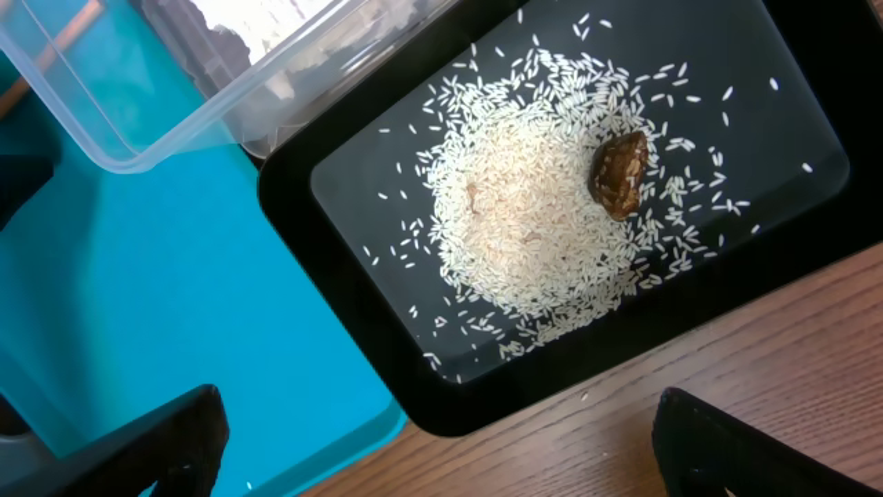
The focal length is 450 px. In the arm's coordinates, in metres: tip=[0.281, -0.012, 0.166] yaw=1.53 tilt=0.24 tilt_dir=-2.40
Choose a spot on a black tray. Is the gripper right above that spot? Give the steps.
Black tray: pixel (817, 236)
Where the gripper would land: (490, 233)
Gap right in the picture ≈ 0.160 m
Gap up in the picture ≈ 0.010 m
Picture right, in the arm's axes = (cos(yaw), sin(yaw)) = (cos(1.53), sin(1.53)) = (0.041, 0.999)
Picture up, in the arm's axes = (-sin(yaw), cos(yaw)) = (-0.999, 0.041)
Move = gap right × picture right + gap up × picture up = 0.160 × (0.041, 0.999) + 0.010 × (-0.999, 0.041) = (-0.003, 0.160) m
New position = tip + move = (0.281, -0.012) + (-0.003, 0.160) = (0.278, 0.148) m
Distance to move = √((-0.003)² + 0.160²) = 0.160 m
Lined up (within 0.02 m)? 0.160 ≥ 0.02, so no
